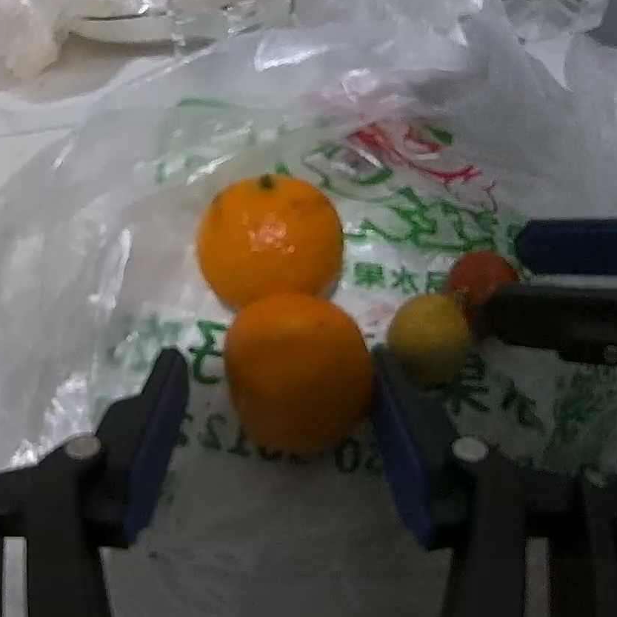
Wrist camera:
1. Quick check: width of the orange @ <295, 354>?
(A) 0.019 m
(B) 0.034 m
(B) 0.034 m
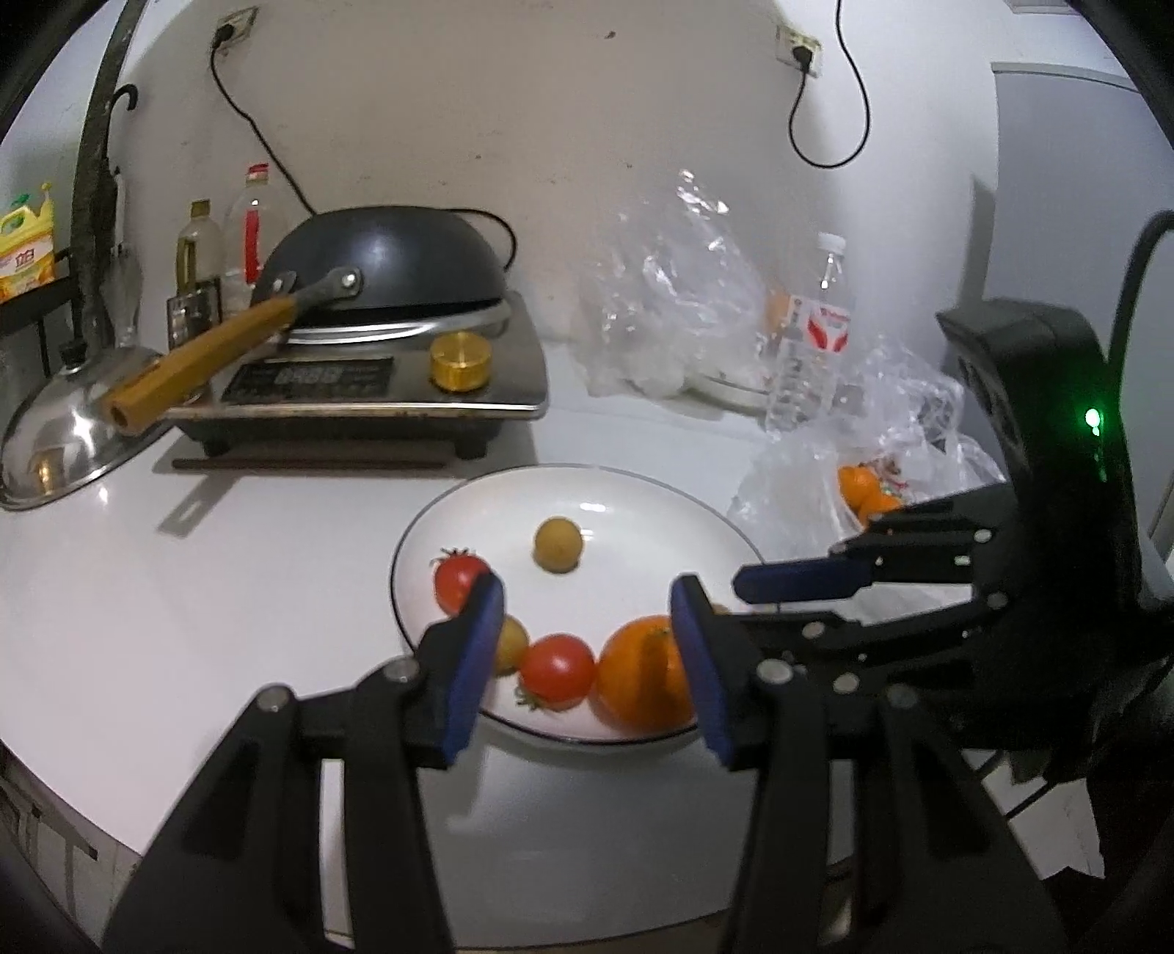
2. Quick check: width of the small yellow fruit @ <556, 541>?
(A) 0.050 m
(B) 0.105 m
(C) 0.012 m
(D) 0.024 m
(D) 0.024 m
